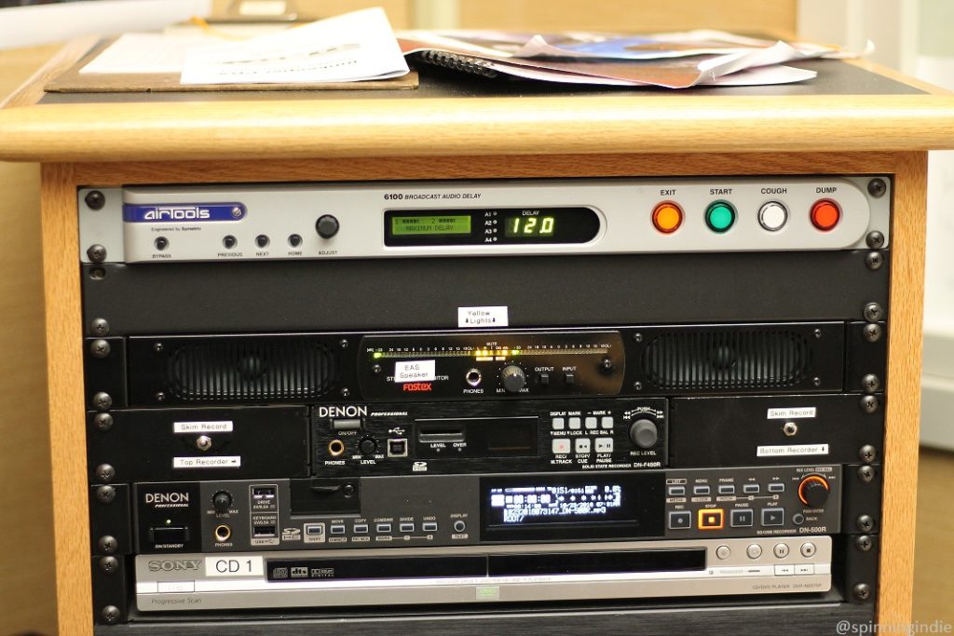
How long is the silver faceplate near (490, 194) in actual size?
479 millimeters
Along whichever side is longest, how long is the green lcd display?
47 millimeters
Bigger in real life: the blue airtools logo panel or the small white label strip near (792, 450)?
the blue airtools logo panel
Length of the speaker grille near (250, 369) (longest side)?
103 millimeters
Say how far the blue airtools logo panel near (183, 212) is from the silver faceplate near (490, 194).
182 millimeters
